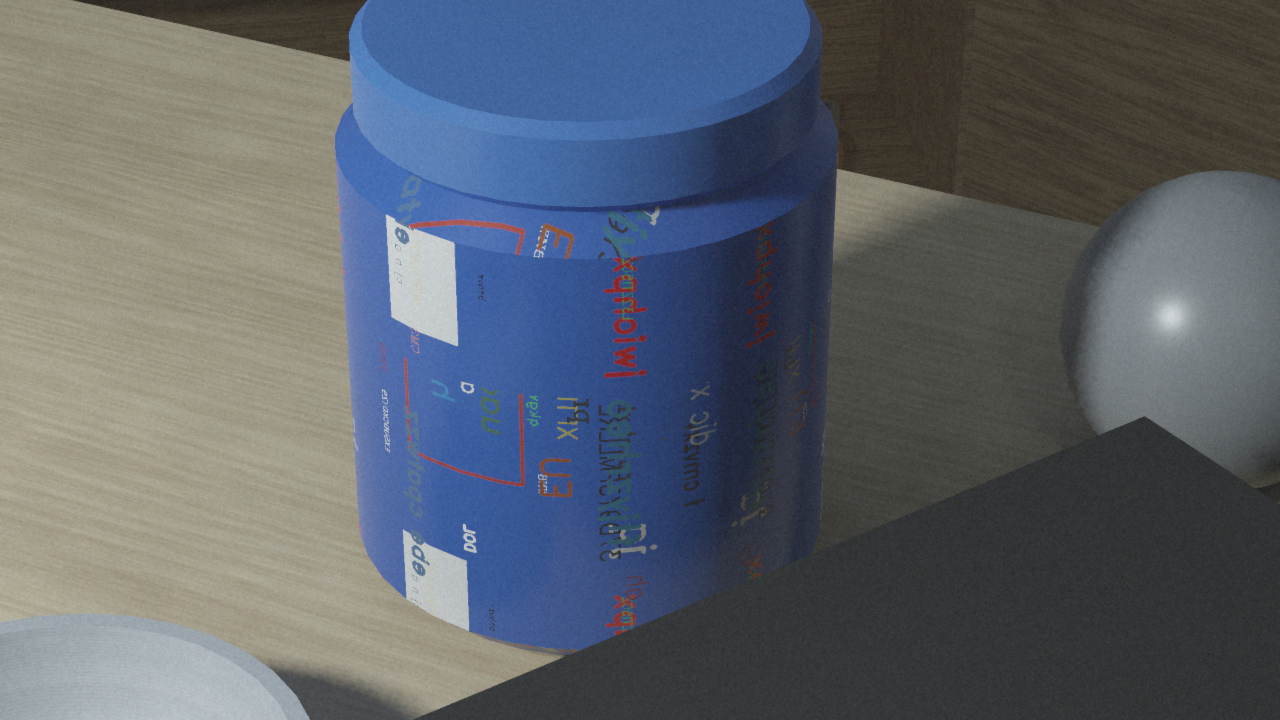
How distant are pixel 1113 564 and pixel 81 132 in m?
0.293

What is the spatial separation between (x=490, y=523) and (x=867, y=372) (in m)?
0.117

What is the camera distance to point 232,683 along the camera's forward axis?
0.409m

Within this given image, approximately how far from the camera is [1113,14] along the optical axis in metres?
2.069

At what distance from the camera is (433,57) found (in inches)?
16.22

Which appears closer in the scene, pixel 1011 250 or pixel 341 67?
pixel 1011 250

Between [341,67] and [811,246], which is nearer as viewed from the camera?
[811,246]

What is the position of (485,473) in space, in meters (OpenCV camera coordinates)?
(-0.024, 0.018, 0.424)

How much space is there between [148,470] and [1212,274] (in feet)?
0.632

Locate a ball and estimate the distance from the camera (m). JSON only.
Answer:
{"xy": [1184, 319], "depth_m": 0.454}

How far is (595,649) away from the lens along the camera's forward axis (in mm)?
386

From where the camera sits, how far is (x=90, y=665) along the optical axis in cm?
41.7

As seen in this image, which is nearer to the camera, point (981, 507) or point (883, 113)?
point (981, 507)

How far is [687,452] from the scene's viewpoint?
1.385 ft

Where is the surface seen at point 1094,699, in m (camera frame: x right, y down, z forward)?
(0.063, 0.047, 0.377)

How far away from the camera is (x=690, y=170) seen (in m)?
0.400

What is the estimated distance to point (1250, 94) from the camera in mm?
2008

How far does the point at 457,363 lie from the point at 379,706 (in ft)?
0.199
